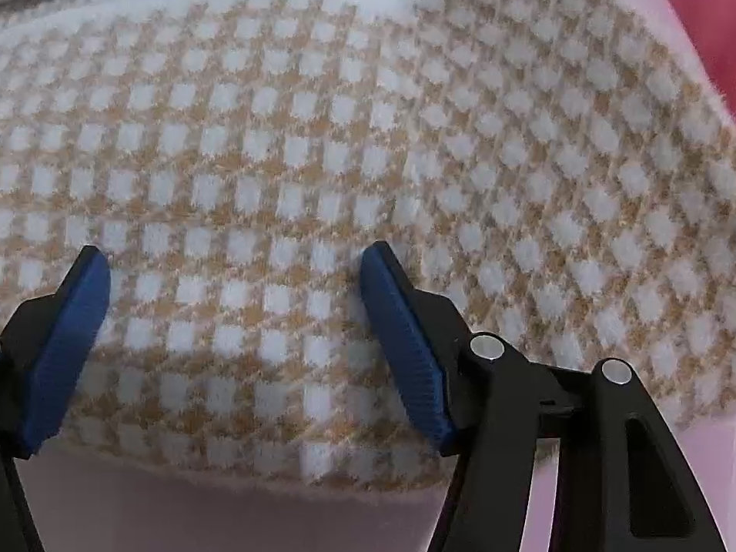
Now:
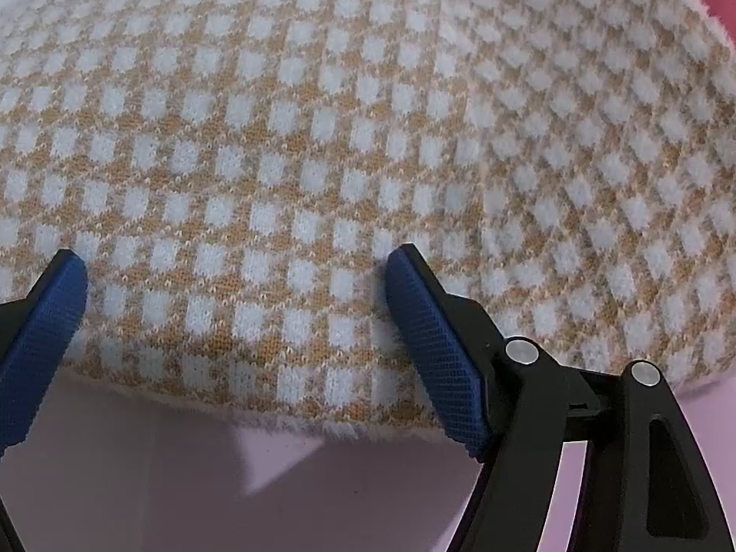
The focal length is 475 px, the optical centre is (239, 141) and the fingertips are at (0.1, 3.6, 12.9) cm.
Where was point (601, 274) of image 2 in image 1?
[546, 343]
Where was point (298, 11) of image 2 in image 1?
[222, 73]
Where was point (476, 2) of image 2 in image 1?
[423, 38]
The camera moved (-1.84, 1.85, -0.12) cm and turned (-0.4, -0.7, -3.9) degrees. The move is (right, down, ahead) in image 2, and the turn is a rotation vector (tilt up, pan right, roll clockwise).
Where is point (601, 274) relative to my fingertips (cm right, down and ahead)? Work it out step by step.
Match in image 1: (546, 343)
Lens distortion: too large to triangulate
Depth by eye: about 8.8 cm
Right of the camera: about 8.8 cm
Down from the camera: about 3.3 cm
From the fingertips = (right, down, depth) - fingertips = (8.8, 3.3, 8.8) - (0.1, 3.6, 12.9) = (8.7, -0.3, -4.1) cm
Between the fingers? no
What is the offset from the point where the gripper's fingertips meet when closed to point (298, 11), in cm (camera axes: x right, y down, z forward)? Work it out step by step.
Match in image 1: (222, 73)
Lens distortion: small
Without the rotation = (222, 73) rotated by (0.4, 0.7, 3.9) degrees = (233, 69)
Disparity in x = 233 - 298 = -65 px
Pixels from centre = 233 - 239 = -6 px
Depth = (focal length * move right - pixels from centre * move ahead) / disparity = (475 * (-1.84) - (-6) * (-0.12)) / (-65) = (-874 - 0.72) / (-65) = -874.72 / (-65) = 13.5 cm
Right of the camera = (x - centre x) * depth / focal length = (298 - 239) * 13.5 / 475 = 1.7 cm
Down from the camera = (y - centre y) * depth / focal length = (11 - 141) * 13.5 / 475 = -3.7 cm
From the fingertips = (right, down, depth) - fingertips = (1.7, -3.7, 13.5) - (0.1, 3.6, 12.9) = (1.6, -7.3, 0.6) cm
Between the fingers? no
